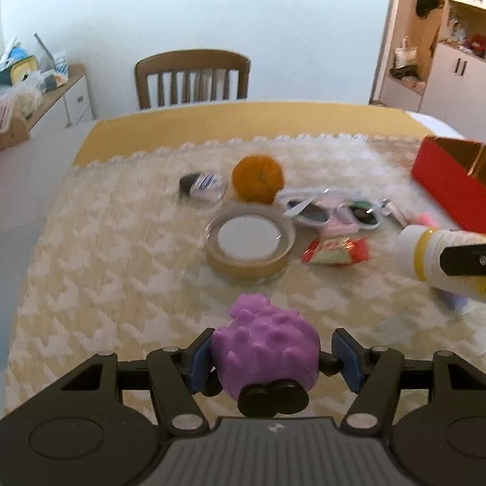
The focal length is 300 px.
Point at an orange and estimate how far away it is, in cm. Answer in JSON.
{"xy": [257, 177], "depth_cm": 27.6}
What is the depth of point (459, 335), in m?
0.222
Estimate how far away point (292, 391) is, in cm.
11.3
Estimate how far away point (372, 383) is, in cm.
7.8
